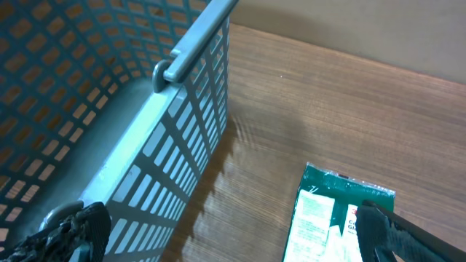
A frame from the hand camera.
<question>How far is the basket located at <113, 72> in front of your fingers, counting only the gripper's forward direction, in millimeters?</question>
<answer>375</answer>
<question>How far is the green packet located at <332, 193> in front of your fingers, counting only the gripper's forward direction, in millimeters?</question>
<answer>210</answer>
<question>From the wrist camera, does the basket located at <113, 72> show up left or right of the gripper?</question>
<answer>left</answer>
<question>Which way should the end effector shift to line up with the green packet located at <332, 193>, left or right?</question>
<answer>right</answer>
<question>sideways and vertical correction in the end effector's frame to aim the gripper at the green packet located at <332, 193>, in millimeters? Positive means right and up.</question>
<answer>150, -171</answer>
